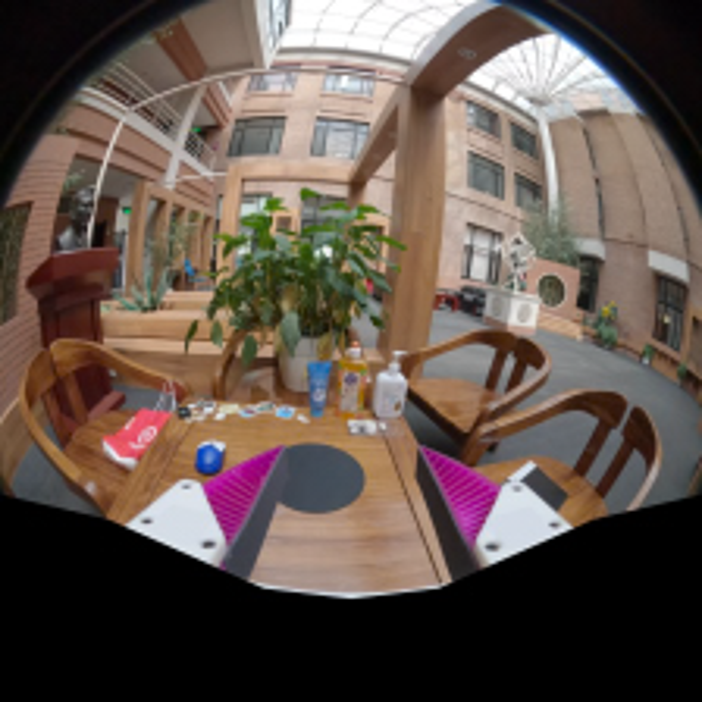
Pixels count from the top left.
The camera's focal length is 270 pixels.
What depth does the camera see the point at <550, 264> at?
The point at <550, 264> sits about 656.5 cm away.
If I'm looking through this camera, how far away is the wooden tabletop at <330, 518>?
Roughly 42.4 cm.
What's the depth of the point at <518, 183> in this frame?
I'd say 672.0 cm.
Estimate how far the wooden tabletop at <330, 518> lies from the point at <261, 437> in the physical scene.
Roughly 29.2 cm.
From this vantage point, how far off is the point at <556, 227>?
Depth: 619.1 cm.
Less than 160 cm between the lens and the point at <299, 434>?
Yes.
